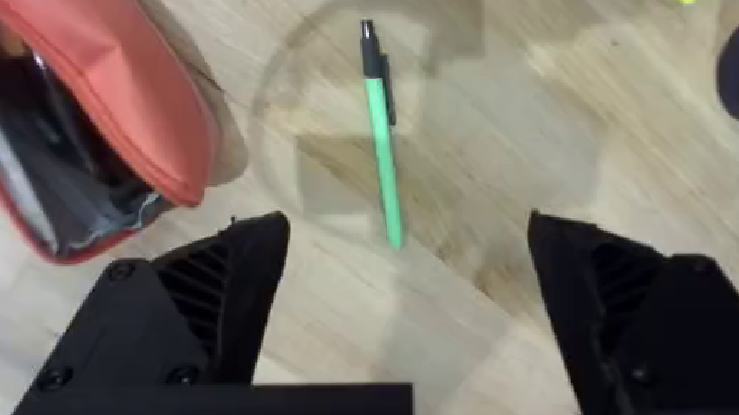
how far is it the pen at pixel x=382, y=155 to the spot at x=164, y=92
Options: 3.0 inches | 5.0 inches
5.0 inches

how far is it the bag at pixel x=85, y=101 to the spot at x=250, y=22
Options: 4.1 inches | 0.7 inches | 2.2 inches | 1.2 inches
4.1 inches

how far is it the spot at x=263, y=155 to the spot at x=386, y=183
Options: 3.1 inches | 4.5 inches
3.1 inches

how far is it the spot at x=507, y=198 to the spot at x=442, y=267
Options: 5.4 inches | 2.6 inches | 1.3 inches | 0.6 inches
2.6 inches

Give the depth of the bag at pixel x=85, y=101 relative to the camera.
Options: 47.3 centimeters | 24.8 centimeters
24.8 centimeters

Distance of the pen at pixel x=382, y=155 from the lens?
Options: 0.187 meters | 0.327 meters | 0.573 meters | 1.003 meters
0.327 meters

